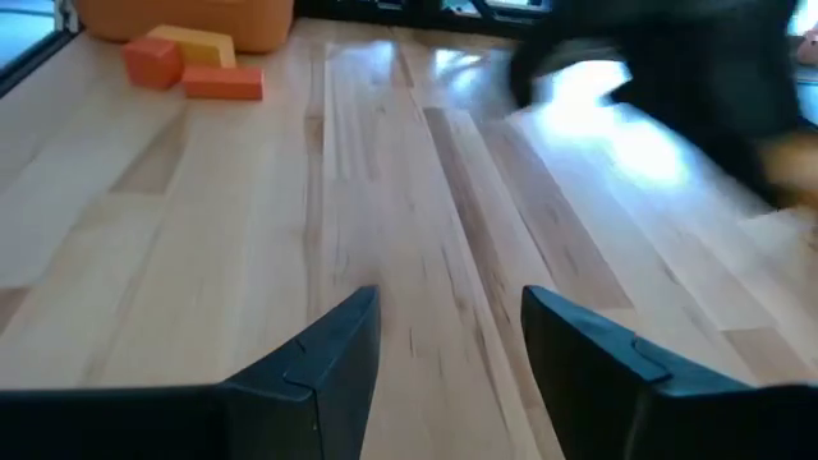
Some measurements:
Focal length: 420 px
Which way should the gripper move sideways to bump into the yellow block at [206, 46], left or right, from the camera's view? Answer: left
If a pan meant to centre the orange bin at [253, 19] went the right way but far too far, which edge of the view would the orange bin at [253, 19] drift toward, left or right? Answer: right
If the robot turns its camera a little to the left, does the orange bin at [253, 19] move toward the middle of the view? Answer: yes
